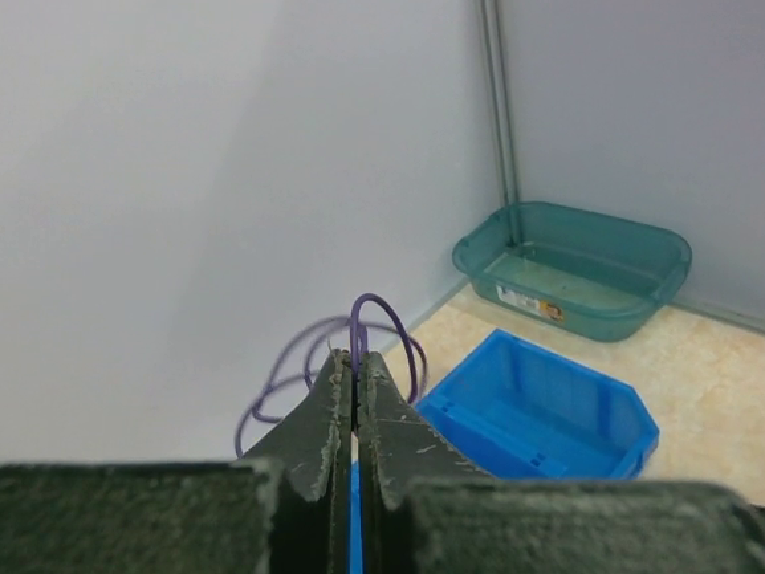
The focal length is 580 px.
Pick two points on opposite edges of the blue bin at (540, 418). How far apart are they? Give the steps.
True size ≈ 26.1 cm
Edges: (443, 379), (641, 464)
Size in the image = √((641 - 443)² + (464 - 379)²) = 215 px
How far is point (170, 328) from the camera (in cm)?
76.0
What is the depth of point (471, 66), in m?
0.974
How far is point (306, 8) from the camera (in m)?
0.744
